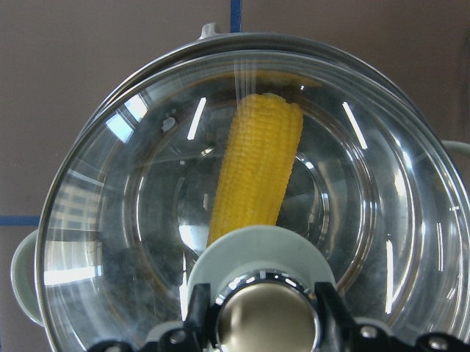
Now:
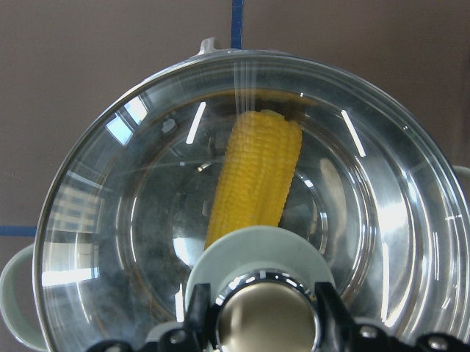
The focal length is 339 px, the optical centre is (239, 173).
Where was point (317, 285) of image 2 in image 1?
on the gripper
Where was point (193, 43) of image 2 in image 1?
[193, 30]
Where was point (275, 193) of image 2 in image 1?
[276, 181]
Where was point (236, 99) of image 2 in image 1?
[237, 88]
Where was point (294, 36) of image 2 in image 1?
[294, 22]
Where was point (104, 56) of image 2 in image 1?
[104, 45]
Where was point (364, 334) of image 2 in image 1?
on the gripper
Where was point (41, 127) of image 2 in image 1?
[43, 118]
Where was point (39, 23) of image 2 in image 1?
[37, 13]
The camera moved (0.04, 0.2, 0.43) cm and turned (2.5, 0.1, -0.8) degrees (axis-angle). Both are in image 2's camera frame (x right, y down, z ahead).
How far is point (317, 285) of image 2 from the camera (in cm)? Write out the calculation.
Same point in image 1: it moves with the camera, so can't triangulate
Depth by eye ≈ 14.7 cm
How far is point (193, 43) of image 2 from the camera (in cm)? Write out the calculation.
Same point in image 1: (193, 30)
Lens distortion: small
Corrected for the turn = (193, 30) rotated by (-2.5, -0.1, 0.8) degrees = (195, 46)
Shift in y = 46 − 43 = 3 px, too small to triangulate
Depth by eye ≈ 31.2 cm
